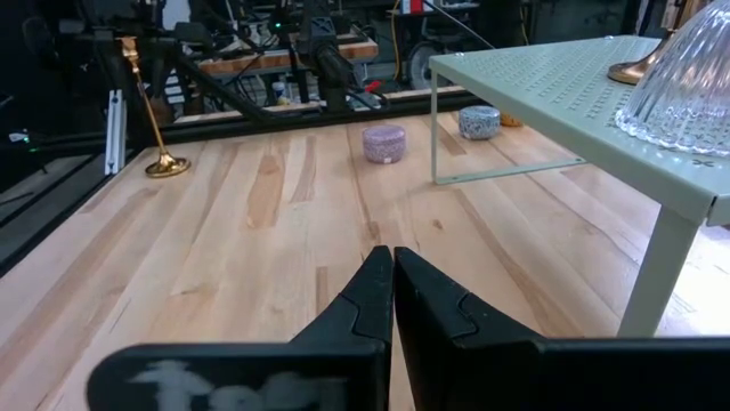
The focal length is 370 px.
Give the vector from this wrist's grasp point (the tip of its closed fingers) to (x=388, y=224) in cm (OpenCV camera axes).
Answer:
(1.6, 0.4, 28.3)

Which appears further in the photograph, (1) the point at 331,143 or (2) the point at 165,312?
(1) the point at 331,143

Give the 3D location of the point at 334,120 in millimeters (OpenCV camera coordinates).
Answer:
(-52, -151, 683)

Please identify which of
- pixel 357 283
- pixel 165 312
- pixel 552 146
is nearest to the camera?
pixel 357 283

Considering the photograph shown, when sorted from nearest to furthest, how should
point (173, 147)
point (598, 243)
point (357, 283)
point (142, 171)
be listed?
point (357, 283), point (598, 243), point (142, 171), point (173, 147)

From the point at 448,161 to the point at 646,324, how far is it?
0.372m

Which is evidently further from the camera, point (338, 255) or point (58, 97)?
point (58, 97)

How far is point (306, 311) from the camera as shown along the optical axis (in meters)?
0.297

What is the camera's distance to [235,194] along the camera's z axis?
18.97 inches

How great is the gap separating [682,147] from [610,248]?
209 mm

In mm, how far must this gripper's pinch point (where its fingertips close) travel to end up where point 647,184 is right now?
110

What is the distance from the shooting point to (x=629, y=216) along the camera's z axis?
0.368 m

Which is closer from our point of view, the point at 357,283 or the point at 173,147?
the point at 357,283

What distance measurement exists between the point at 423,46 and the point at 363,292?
11.884 ft

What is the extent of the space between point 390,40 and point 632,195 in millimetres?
3592

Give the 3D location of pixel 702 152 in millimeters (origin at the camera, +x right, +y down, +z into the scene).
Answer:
(136, -20, 148)

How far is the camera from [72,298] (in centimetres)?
33.1

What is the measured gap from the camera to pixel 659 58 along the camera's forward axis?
0.166 meters

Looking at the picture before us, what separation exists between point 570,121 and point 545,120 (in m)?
0.017

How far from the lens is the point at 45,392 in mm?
252

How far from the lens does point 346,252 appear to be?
1.173 ft

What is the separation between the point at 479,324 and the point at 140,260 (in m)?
0.396

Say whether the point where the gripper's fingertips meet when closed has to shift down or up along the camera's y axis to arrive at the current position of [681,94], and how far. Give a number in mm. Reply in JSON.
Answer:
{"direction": "up", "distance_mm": 64}

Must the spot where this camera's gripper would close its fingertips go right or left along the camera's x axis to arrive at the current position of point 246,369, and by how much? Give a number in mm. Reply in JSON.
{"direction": "left", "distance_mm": 21}

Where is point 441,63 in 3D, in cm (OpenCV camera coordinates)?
(7.7, -13.5, 35.9)

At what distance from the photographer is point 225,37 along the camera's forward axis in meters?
1.902

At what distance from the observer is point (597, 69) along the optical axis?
0.292 meters
